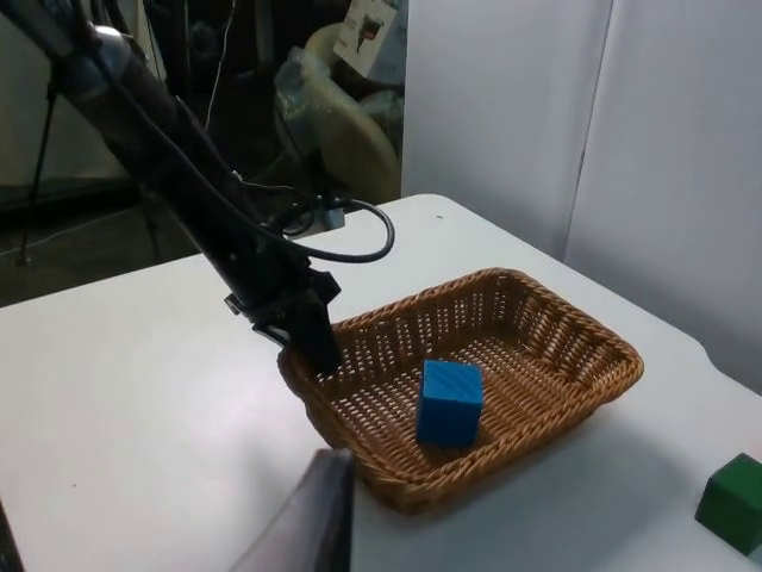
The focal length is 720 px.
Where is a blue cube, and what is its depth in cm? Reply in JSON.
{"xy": [450, 403], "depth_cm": 61.6}
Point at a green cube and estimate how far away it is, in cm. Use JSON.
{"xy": [736, 503], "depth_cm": 57.6}
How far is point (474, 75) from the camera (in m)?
1.12
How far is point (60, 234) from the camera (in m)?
2.65
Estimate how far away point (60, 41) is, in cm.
46.7
